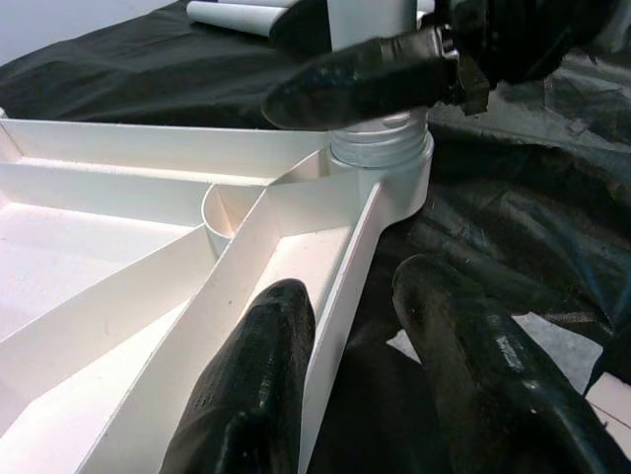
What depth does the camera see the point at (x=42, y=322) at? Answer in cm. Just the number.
15.0
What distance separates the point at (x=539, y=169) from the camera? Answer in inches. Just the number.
8.7
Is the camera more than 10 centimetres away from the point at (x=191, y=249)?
yep
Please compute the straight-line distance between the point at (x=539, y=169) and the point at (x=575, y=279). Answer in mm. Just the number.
76
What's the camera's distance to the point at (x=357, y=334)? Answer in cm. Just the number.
16.3
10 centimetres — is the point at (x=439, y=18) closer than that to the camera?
nope
